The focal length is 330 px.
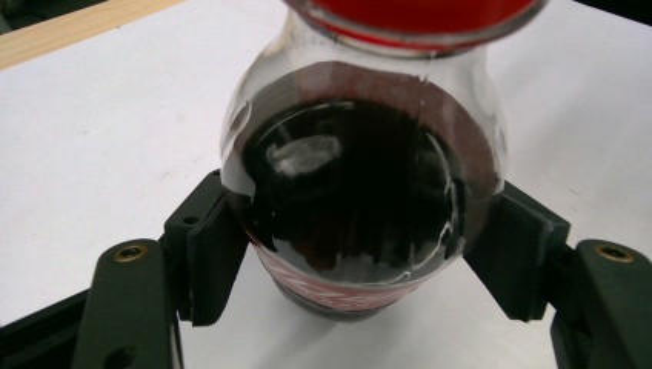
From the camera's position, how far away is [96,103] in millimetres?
244

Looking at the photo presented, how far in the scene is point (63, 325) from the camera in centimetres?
6.4

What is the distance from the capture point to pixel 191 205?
84mm

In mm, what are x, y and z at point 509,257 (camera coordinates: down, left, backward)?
(19, -47, -85)

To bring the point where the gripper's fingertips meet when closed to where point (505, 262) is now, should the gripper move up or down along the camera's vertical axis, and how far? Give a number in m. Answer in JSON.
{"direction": "down", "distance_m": 0.018}

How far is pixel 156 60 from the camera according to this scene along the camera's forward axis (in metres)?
0.276

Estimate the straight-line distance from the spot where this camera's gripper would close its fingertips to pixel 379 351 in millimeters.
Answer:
91

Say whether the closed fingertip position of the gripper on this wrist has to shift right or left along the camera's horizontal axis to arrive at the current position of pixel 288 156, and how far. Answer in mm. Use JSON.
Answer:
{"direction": "left", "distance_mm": 18}

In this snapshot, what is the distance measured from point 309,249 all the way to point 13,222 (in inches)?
8.09

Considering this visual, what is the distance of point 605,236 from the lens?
0.199 m

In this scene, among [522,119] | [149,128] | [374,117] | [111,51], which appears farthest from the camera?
[111,51]

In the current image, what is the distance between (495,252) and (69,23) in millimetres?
430

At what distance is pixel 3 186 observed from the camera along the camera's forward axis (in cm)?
19.9

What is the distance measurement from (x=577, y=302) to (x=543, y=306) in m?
0.014

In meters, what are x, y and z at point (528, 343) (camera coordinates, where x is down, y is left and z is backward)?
(0.078, -0.099, -0.162)

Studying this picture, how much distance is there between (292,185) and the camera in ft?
0.231

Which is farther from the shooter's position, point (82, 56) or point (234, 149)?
point (82, 56)

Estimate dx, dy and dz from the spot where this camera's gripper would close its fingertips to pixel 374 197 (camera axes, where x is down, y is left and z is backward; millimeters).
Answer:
(1, 0, 43)

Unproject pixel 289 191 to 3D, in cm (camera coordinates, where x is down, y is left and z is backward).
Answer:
(0.1, 0.8, -7.1)

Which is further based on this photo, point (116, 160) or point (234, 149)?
point (116, 160)

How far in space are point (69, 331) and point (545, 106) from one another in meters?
0.317

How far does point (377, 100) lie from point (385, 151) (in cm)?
1.0

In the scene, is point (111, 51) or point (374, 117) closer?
point (374, 117)

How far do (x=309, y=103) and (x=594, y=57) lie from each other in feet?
1.208

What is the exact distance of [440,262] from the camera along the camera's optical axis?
79 mm

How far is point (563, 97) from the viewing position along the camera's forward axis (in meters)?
0.275

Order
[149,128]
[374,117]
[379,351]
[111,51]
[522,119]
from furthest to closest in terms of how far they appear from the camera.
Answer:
[111,51], [522,119], [149,128], [379,351], [374,117]
